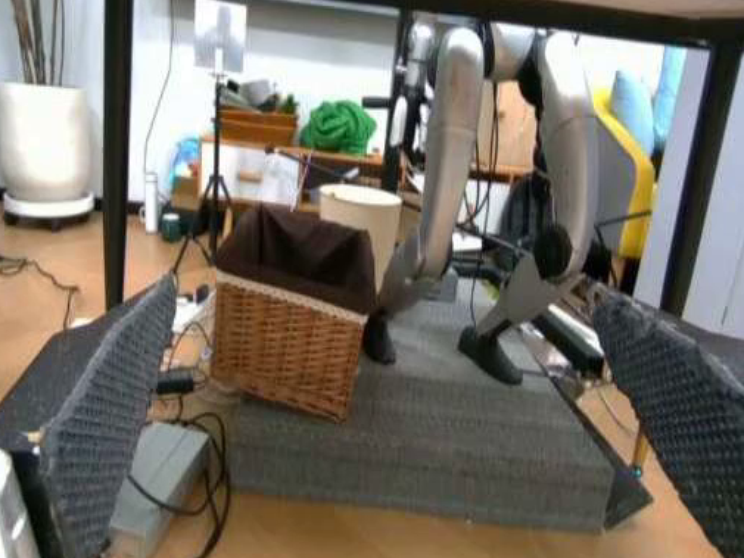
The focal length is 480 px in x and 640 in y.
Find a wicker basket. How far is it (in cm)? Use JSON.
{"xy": [286, 348], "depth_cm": 96.4}
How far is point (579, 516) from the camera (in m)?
0.97
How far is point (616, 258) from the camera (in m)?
2.08
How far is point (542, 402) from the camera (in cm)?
115.1
